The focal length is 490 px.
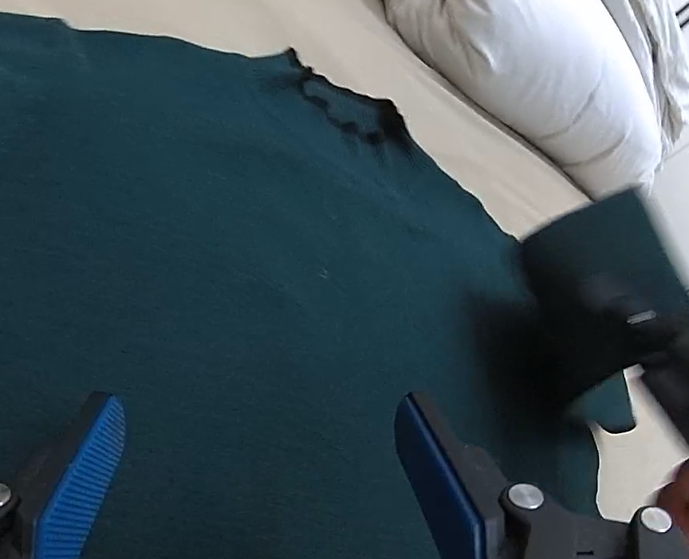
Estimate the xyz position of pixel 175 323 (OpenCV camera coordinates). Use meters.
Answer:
(-0.057, 0.015, 0.159)

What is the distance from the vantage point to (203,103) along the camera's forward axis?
22.0cm

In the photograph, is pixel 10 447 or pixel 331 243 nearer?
pixel 10 447

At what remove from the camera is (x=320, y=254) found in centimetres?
22.7

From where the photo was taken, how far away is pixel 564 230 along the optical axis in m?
0.283

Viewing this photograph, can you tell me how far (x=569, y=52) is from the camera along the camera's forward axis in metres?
0.490

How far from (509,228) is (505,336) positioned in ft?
0.501

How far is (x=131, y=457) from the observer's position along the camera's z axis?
0.129 meters

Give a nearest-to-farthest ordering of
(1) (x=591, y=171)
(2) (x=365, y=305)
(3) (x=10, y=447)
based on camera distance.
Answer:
(3) (x=10, y=447), (2) (x=365, y=305), (1) (x=591, y=171)

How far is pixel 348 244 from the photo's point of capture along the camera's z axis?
24.5 cm

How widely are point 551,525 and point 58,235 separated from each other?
15.6cm

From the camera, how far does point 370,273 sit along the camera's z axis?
0.247m

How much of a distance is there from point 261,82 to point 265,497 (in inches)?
8.61

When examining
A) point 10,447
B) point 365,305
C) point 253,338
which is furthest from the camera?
point 365,305

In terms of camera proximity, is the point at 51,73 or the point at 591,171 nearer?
the point at 51,73

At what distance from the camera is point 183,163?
0.193 metres

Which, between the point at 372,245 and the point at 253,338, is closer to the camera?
the point at 253,338

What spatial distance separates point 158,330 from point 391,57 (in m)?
0.402

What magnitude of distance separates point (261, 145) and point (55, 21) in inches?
4.78

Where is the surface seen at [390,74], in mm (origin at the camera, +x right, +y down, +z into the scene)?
(48, -189, 428)

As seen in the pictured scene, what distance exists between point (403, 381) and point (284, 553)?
4.01 inches

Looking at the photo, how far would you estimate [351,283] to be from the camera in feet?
0.766

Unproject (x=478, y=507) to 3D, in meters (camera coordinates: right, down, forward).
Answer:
(0.024, 0.039, 0.076)
